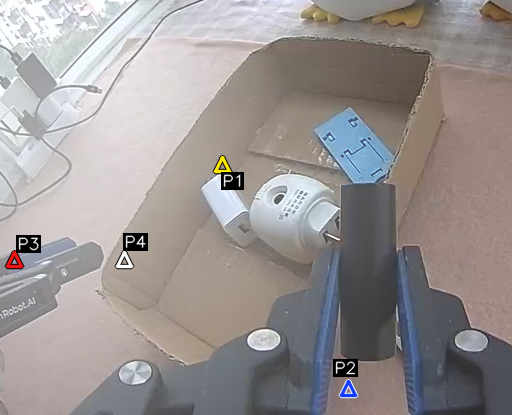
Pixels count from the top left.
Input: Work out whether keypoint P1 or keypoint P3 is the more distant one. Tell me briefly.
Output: Keypoint P1 is the farther one.
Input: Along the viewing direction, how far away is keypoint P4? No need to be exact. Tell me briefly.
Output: The depth is 0.31 m.
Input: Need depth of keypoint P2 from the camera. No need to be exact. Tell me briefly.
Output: Around 0.24 m.
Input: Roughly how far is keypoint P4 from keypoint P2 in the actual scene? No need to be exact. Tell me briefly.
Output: Straight line: 0.18 m.
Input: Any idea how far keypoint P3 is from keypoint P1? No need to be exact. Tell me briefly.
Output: Roughly 0.19 m.
